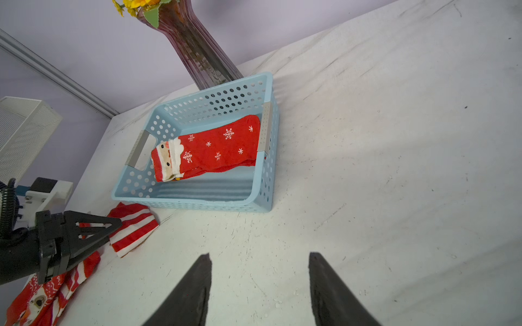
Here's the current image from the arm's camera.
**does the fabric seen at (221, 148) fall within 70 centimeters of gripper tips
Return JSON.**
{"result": true}

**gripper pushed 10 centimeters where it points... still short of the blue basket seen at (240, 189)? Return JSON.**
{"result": true}

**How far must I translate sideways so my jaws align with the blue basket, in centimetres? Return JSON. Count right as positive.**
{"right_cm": -3.3}

